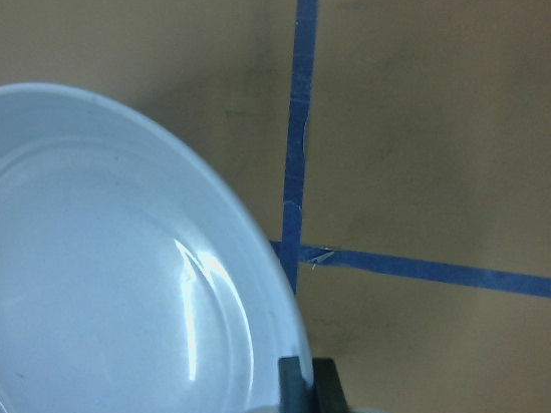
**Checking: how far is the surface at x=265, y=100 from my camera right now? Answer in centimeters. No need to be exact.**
The camera is 23 cm from the surface at x=265, y=100.

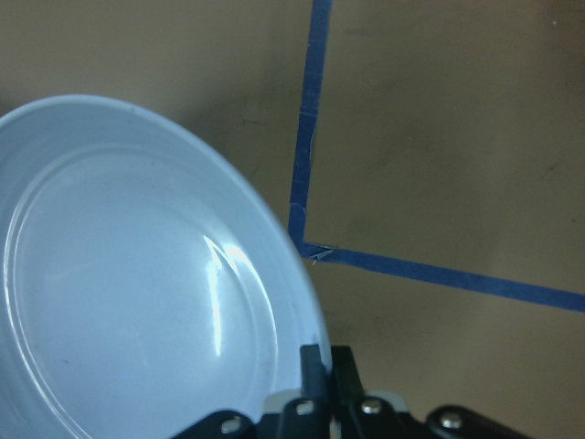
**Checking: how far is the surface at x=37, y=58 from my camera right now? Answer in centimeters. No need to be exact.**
The camera is 26 cm from the surface at x=37, y=58.

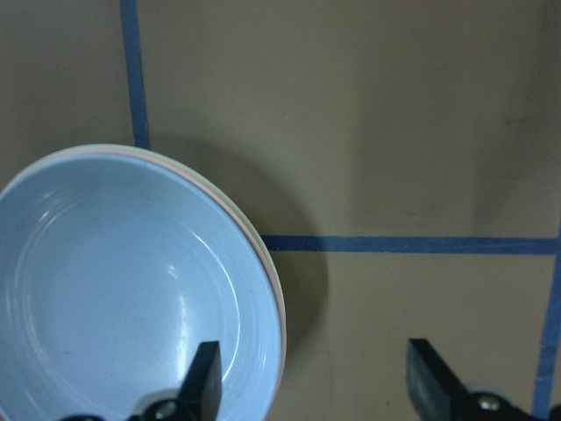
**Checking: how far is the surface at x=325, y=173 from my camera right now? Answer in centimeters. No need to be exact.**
The camera is 26 cm from the surface at x=325, y=173.

